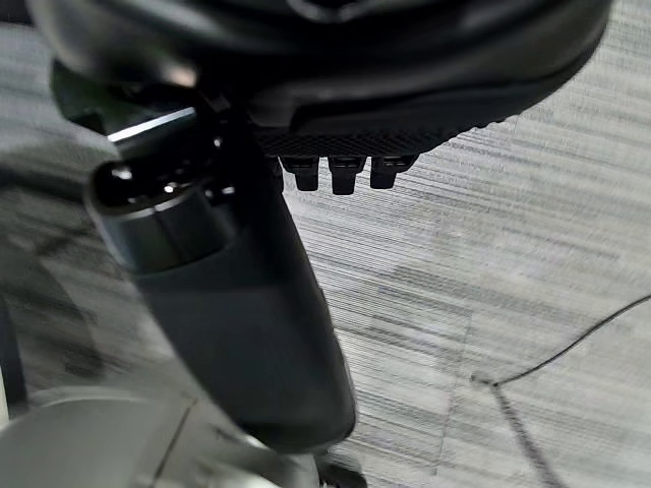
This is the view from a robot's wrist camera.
the point at 480,148 depth value (inches) = 24.6
the point at 414,307 observed depth (inches) = 24.2
the point at 375,337 distance from lens (inches) = 24.3
Euclidean distance the point at 498,145 to the point at 567,229 (inches) = 8.3
the point at 507,183 range from camera (inches) = 24.1
the point at 567,229 depth value (inches) = 23.5
the point at 414,307 to the point at 507,183 straight line (inches) = 12.2
camera-to-point at 92,309 distance (inches) = 26.3
